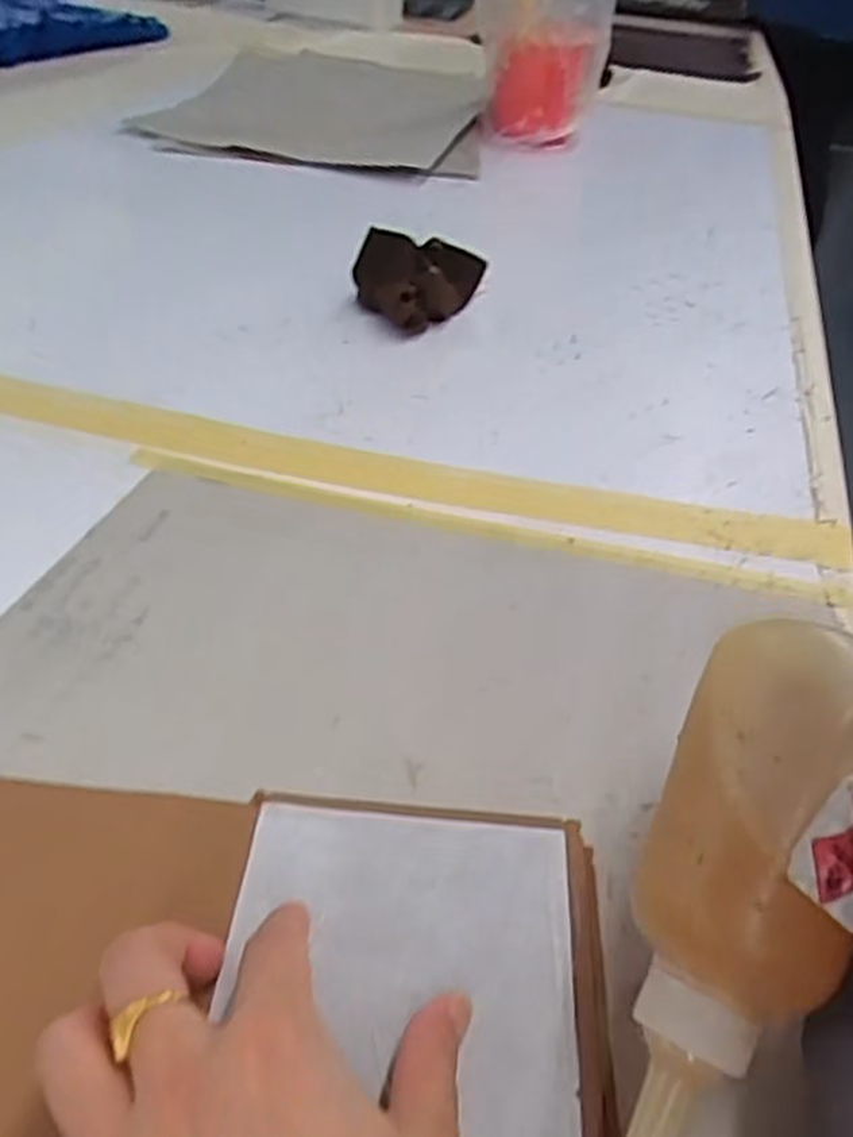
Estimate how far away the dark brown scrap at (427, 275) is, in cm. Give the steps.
Edge pixels: (357, 254), (470, 302)
True size: about 9.2 cm
Size in the image = sqrt((470 - 357)^2 + (302 - 254)^2) = 123 px
Focal length: about 900 px
Distance from the camera = focal length * true size / size in the image = 900 * 9.2 / 123 = 67.3 cm
